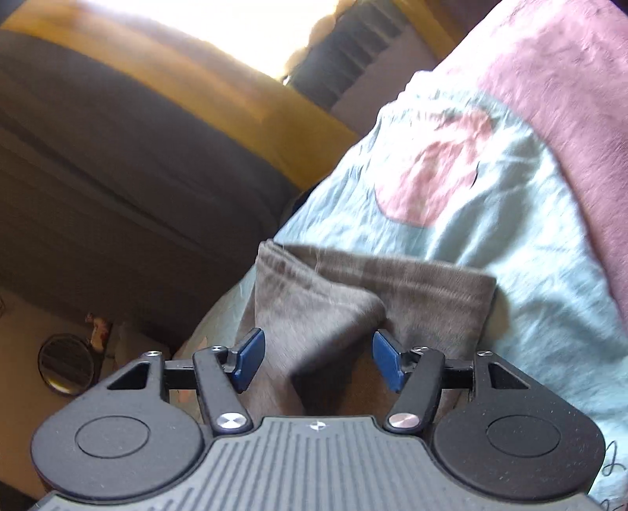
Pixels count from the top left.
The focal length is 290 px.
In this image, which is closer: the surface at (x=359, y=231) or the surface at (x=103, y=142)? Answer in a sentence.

The surface at (x=359, y=231) is closer.

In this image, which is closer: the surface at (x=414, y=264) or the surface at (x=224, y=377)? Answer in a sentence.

The surface at (x=224, y=377) is closer.

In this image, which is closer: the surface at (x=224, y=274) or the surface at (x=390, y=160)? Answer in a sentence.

The surface at (x=390, y=160) is closer.

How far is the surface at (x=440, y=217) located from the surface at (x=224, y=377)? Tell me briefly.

roughly 7.5 inches

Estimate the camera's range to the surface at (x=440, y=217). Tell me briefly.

8.2 inches or so.

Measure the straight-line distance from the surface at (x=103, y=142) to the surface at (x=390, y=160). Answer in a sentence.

My estimate is 44.6 inches.

